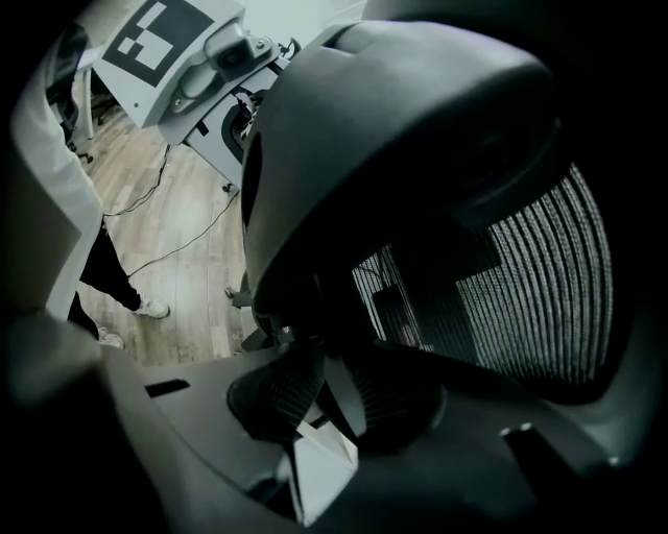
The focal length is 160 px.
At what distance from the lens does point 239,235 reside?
104.2cm
